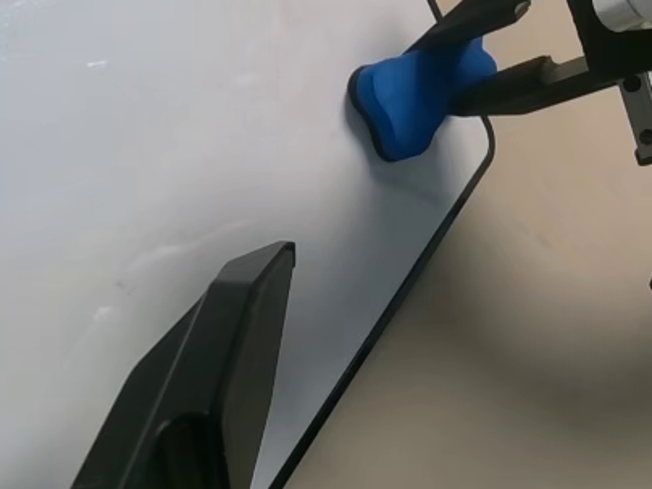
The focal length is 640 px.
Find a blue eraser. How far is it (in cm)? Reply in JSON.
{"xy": [401, 94], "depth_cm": 26.3}
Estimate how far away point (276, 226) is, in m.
0.219
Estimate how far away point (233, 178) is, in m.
0.204
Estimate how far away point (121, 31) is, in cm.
17.2
